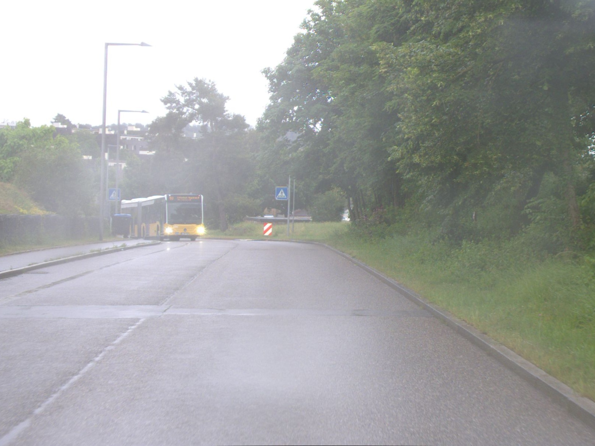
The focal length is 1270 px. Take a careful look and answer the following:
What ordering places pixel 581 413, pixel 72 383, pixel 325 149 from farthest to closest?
pixel 325 149
pixel 72 383
pixel 581 413

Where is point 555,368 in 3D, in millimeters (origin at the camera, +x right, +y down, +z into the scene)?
(2074, 1163, 10210)

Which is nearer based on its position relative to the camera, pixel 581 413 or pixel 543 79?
pixel 581 413

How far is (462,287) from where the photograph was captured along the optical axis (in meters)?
18.7

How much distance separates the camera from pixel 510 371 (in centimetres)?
1085

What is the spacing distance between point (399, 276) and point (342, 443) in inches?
637

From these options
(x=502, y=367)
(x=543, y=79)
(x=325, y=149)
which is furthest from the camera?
(x=325, y=149)

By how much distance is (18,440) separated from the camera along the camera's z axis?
7608 mm

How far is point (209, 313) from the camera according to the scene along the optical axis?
16058 mm

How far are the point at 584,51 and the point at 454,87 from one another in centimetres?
205

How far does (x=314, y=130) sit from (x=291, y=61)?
11.8 ft

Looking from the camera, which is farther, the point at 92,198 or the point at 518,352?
the point at 92,198

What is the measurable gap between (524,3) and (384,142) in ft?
70.7

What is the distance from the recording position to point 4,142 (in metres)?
74.4

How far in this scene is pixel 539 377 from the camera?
1071 centimetres

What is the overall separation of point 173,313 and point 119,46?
1496 inches

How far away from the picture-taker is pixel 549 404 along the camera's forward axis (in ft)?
30.3

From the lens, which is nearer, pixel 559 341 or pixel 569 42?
pixel 559 341

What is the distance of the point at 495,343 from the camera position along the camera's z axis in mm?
12795

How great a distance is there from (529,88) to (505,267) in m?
3.34

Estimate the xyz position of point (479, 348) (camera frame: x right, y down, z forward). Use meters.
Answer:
(1.77, 1.22, 12.43)

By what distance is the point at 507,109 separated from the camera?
68.7ft

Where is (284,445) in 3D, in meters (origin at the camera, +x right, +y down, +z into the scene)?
(-0.08, 1.31, 7.56)
